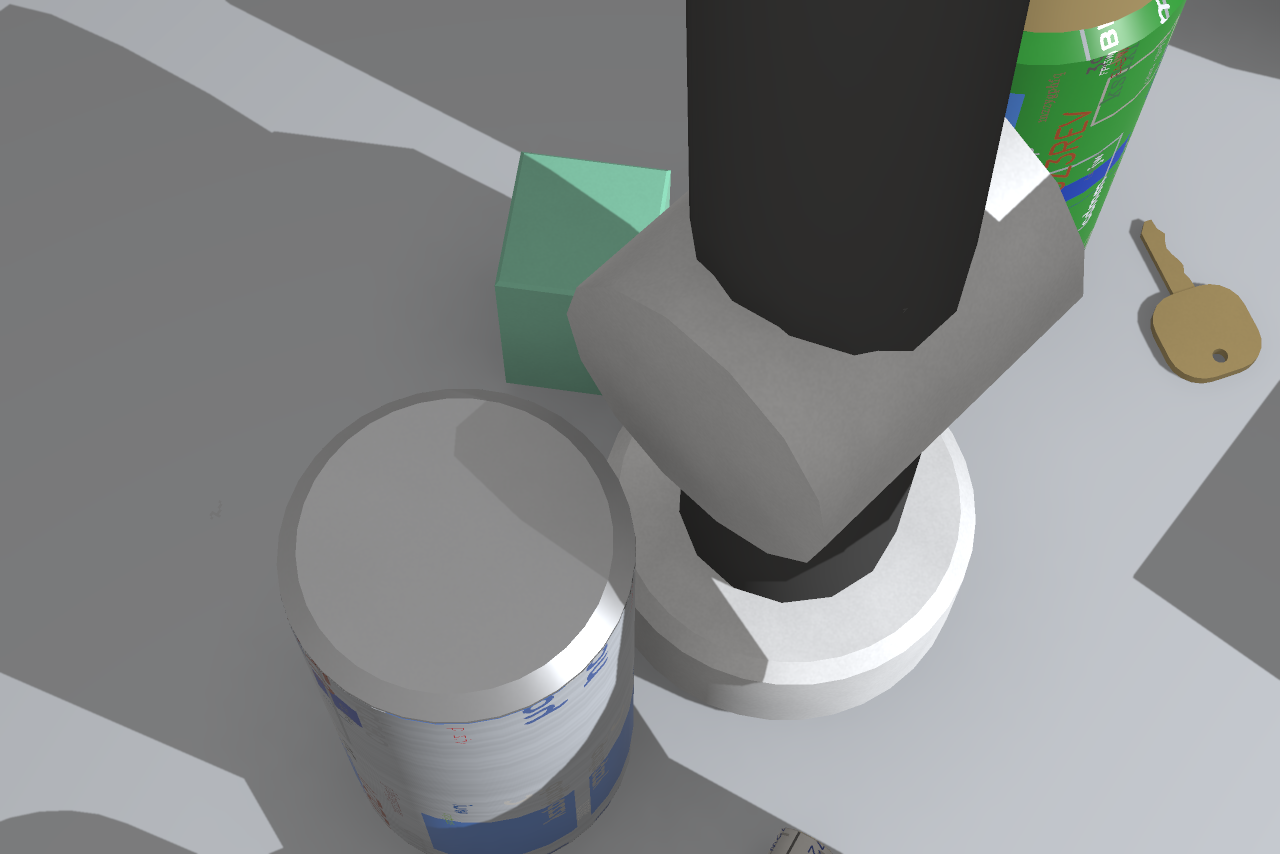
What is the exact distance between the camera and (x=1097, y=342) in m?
0.531

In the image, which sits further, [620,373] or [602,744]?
[602,744]

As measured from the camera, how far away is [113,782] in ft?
1.577

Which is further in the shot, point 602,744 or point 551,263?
point 551,263

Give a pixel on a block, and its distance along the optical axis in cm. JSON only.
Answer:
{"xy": [561, 253], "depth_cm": 48.0}

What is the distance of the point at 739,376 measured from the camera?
1.139 ft

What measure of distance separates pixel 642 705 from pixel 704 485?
0.109 metres

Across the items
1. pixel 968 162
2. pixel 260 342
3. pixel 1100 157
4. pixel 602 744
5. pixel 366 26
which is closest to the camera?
pixel 968 162

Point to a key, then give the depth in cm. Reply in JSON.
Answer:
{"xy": [1198, 321], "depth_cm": 53.1}

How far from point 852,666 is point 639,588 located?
51 millimetres

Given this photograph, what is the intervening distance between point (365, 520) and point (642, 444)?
6.0 centimetres

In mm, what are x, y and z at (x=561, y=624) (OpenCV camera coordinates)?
(-14, 35, 369)

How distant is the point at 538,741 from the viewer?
388 mm

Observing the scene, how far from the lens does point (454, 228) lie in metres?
0.544

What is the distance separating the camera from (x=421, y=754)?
38.7 centimetres

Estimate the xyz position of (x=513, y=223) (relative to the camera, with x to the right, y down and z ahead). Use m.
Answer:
(-0.030, -0.048, 0.484)

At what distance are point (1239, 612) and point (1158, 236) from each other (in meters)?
0.104

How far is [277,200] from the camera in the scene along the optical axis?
21.55 inches

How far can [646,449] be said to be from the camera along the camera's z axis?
0.407 metres
